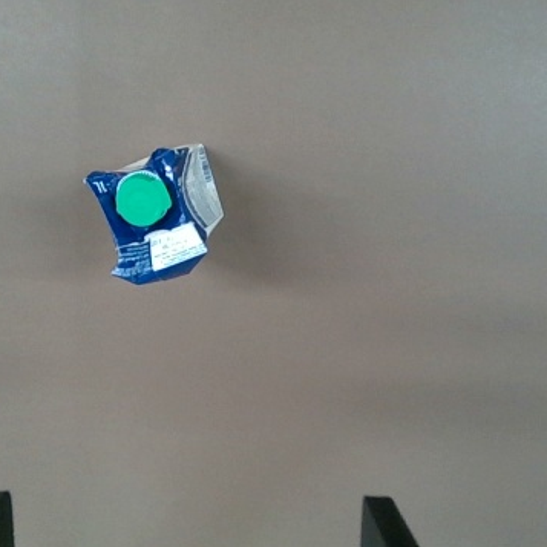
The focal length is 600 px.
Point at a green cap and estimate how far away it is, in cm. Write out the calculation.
Location: (144, 201)
Opposite edges: (122, 179), (161, 218)
Size in the image = √((161 − 122)² + (218 − 179)²) = 55 px
Physical size ≈ 3.3 cm
Depth = focal length × physical size ÷ size in the image = 600 × 3.3 ÷ 55 = 36.0 cm
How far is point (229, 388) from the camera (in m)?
0.606
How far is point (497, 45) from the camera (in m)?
0.520
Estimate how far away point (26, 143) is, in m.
0.548
